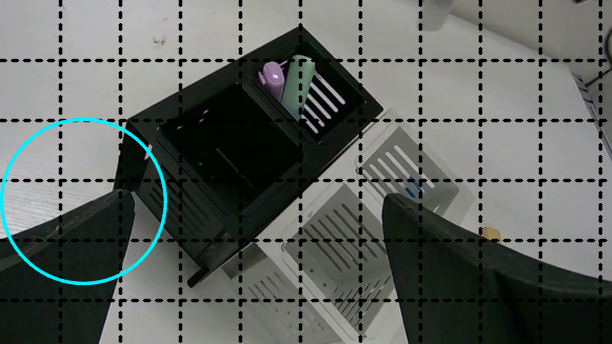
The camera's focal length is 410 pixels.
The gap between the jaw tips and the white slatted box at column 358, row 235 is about 19.1cm.
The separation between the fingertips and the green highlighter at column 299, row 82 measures 22.0cm.
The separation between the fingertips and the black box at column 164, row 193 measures 17.0cm.
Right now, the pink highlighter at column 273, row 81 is 17.7cm from the gripper tips.
